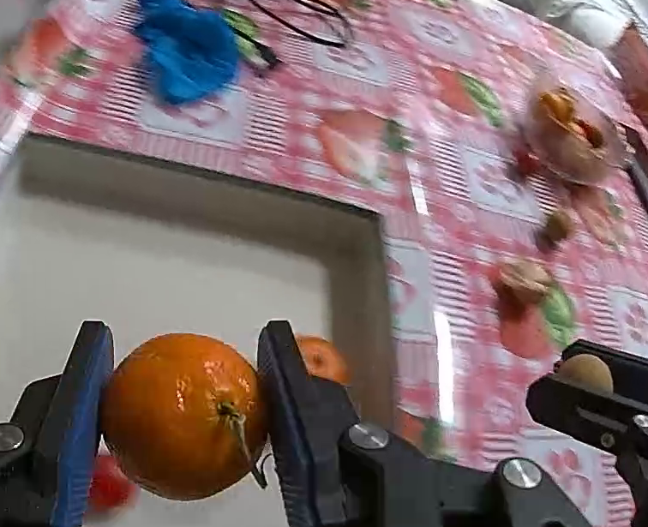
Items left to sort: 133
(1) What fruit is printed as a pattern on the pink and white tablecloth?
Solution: Strawberries
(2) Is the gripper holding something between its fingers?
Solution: Yes, it is.
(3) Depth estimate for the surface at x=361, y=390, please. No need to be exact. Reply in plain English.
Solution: 256 mm.
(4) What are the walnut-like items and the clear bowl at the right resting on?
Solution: A patterned tablecloth
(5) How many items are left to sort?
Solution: 133 items
